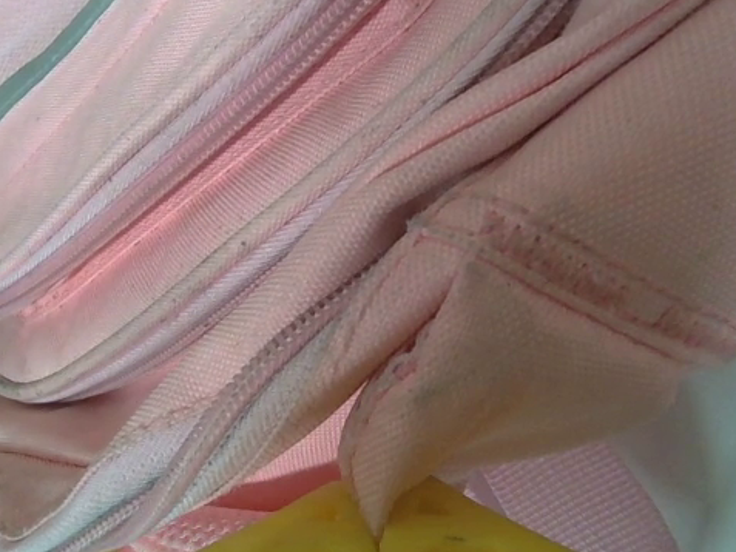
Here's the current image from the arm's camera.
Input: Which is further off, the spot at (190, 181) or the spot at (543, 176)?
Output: the spot at (190, 181)
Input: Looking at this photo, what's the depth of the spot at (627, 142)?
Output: 7.6 centimetres
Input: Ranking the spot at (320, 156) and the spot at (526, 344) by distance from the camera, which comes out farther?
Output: the spot at (320, 156)
